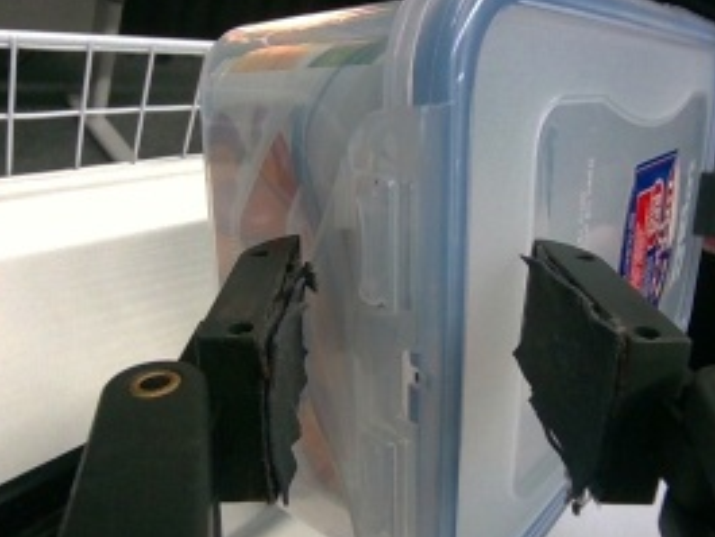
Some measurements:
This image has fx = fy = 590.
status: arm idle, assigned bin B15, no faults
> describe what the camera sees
Two black gripper fingers are in front of a clear plastic container with a blue-edged lid, with a white surface and a white wire grid to the left.
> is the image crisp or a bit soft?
A bit soft and grainy
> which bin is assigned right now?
The assigned bin is B15.
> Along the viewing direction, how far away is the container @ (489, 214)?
Around 10.4 cm.
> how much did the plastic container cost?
Can't tell from a photo
